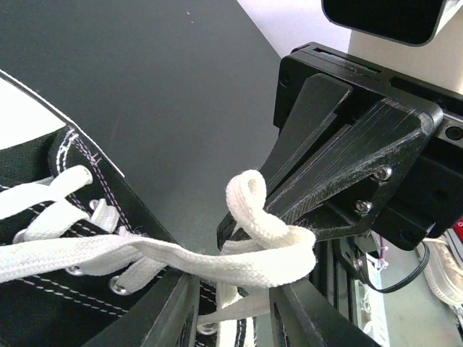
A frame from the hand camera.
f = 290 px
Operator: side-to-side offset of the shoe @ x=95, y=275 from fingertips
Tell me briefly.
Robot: 4.9 cm to the left, more or less.
